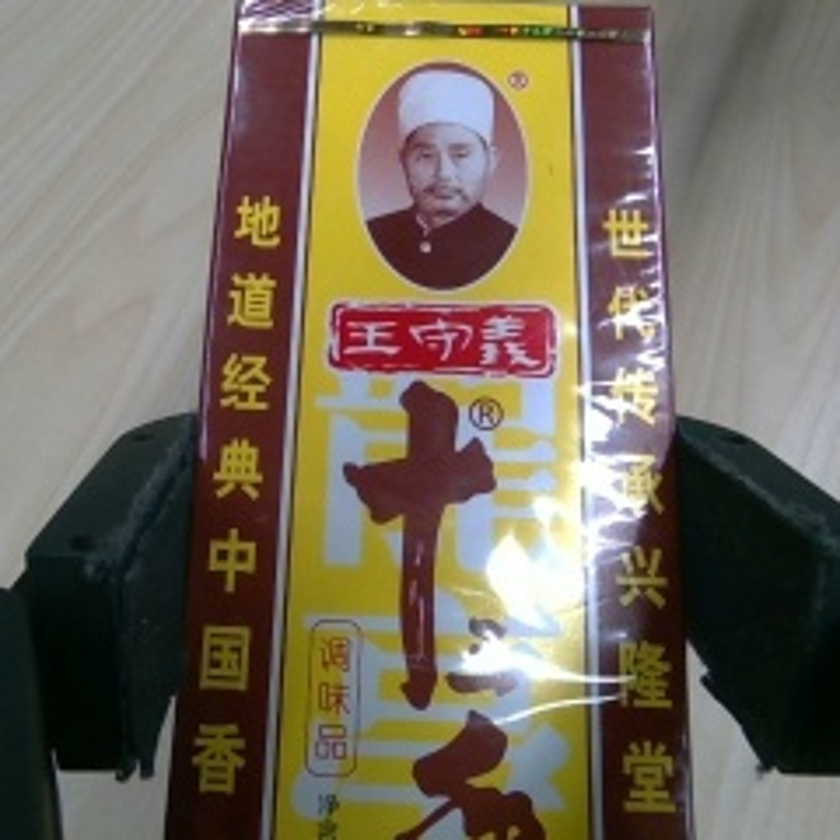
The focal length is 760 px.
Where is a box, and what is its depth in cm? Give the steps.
Pixel: (432, 351)
Edges: (201, 420), (673, 420)
Apparent size = 673 - 201 = 472 px
True size ≈ 5.2 cm
Distance from the camera = focal length · true size / apparent size = 760 · 5.2 / 472 = 8.4 cm
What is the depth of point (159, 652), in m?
0.072
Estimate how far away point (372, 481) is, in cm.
8.1
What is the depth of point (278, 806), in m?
0.073
